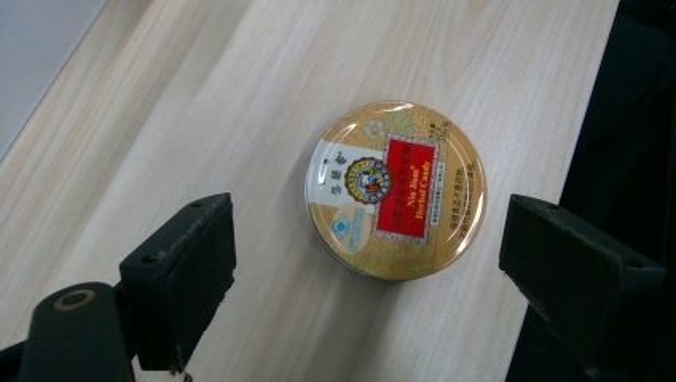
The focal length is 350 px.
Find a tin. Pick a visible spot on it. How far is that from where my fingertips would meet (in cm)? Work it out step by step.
Where the fingertips would meet: pixel (367, 214), depth: about 11.4 cm
Tin: pixel (396, 188), depth: about 13.2 cm
Forward = object depth - fingertip depth = 13.2 - 11.4 = 1.8 cm
Right of the fingertips: about 1.2 cm
Down from the fingertips: about -0.8 cm
Distance = sqrt(forward^2 + right^2 + down^2) = sqrt(1.8^2 + 1.2^2 + (-0.8)^2) = 2.3 cm
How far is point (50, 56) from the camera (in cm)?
15.8
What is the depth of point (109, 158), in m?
0.151
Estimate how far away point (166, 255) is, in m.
0.065
